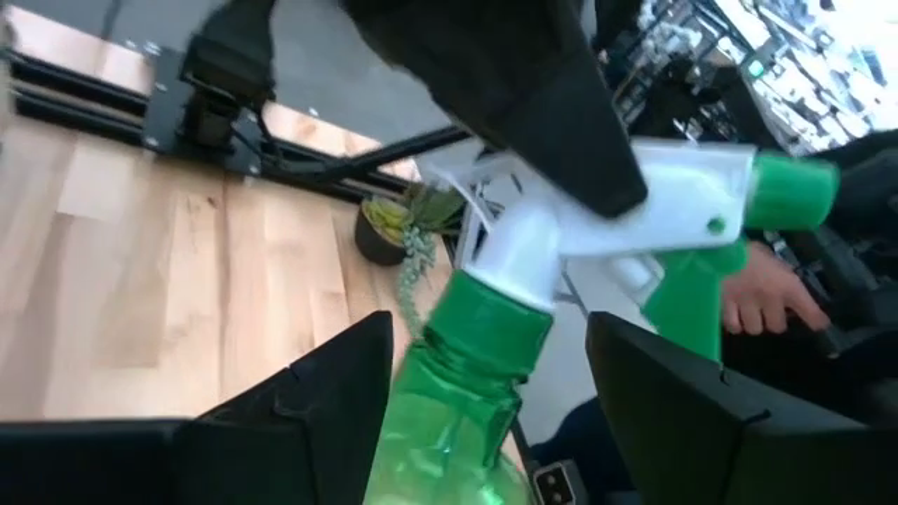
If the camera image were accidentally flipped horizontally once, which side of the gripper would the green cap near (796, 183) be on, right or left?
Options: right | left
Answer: left
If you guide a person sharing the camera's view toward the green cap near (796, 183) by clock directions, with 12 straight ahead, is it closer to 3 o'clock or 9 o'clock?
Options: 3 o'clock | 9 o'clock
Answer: 3 o'clock
